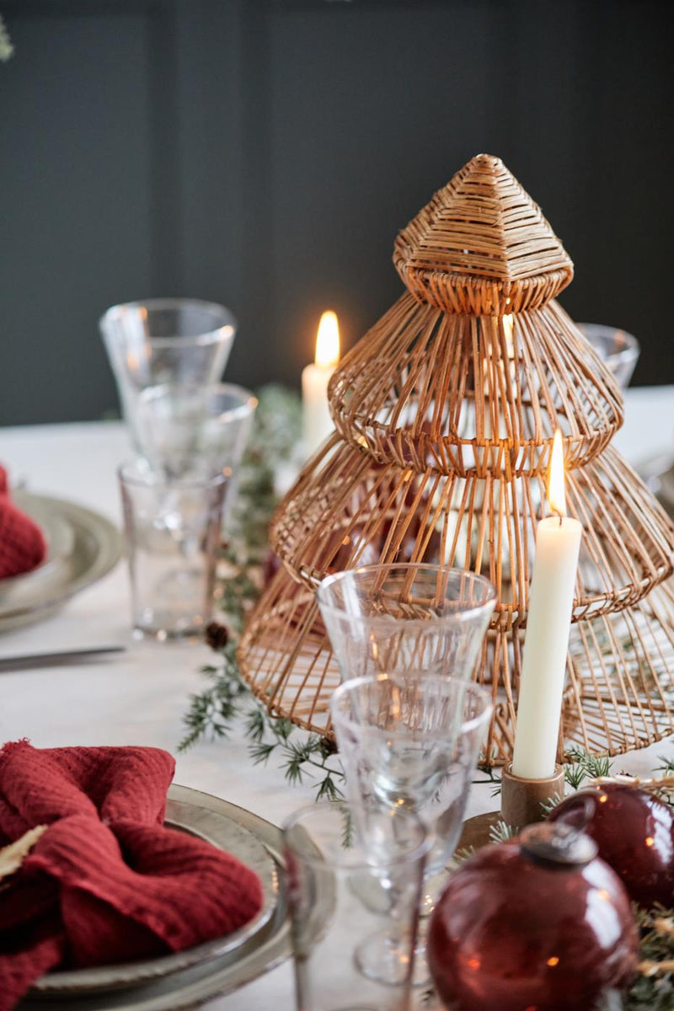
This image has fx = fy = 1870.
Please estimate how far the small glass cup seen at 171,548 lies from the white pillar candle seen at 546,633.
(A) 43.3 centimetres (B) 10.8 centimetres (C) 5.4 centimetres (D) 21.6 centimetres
A
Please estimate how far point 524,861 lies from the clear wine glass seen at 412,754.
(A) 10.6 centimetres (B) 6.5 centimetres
A
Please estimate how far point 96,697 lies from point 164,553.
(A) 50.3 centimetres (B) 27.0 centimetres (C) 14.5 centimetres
C
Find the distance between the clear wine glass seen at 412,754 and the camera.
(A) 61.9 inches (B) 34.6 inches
B
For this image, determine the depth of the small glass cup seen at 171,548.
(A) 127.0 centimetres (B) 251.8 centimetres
A
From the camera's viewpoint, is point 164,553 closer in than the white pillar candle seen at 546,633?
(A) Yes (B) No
B
